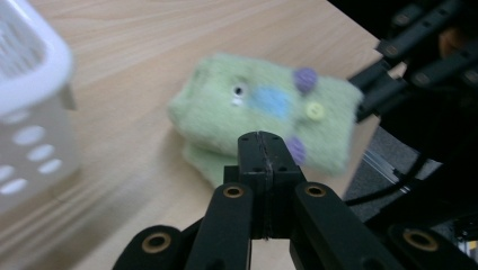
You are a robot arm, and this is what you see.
In order to be centred horizontally, the yellow button at [313, 109] would have to be shifted to the left.
The yellow button at [313, 109] reaches the plush toy at [245, 95] after moving, by the camera's directions, 38 mm to the left, 9 mm up and 3 mm forward.
